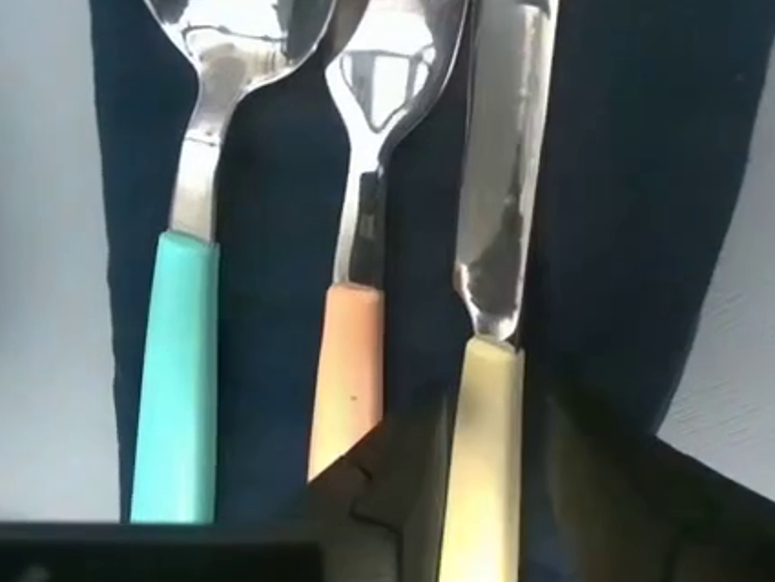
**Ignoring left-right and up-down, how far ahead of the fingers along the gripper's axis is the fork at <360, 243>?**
0.2 inches

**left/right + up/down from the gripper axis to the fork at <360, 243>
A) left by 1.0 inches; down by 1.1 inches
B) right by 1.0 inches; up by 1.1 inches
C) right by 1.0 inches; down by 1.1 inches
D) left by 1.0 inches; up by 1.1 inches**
D

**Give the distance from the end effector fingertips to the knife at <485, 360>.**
0.5 inches

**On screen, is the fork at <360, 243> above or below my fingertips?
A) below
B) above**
B

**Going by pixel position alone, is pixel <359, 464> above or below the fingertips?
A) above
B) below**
B

